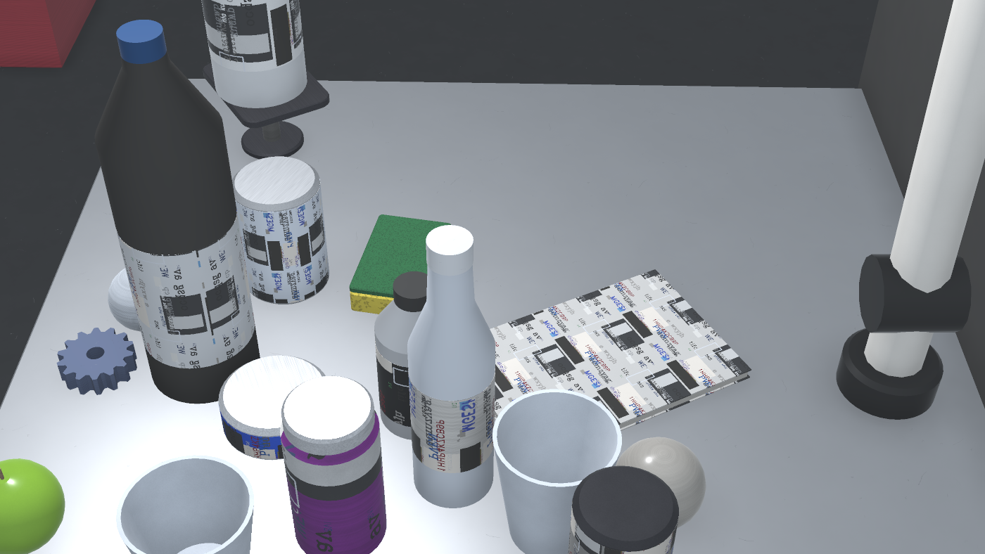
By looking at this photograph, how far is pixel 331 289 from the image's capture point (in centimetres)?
110.0

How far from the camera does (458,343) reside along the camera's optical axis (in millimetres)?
820

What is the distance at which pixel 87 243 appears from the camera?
1143mm

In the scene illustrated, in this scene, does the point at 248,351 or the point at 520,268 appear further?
the point at 520,268

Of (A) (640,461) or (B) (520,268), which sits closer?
(A) (640,461)

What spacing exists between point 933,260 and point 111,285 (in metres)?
0.65

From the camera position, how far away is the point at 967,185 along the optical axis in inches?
34.07

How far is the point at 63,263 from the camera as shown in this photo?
1.12m

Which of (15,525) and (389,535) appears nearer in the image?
(15,525)

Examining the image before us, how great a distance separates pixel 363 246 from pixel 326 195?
0.09m

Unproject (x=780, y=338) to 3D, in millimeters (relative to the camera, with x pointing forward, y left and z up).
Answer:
(1058, -244, -52)

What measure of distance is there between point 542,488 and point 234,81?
54.8 centimetres

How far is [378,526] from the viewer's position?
2.872 feet

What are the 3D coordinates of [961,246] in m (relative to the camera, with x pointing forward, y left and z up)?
(1.055, -0.395, 0.026)

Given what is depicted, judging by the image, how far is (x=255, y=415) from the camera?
0.94 metres

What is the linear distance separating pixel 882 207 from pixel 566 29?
188.5cm

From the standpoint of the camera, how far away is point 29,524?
2.791ft
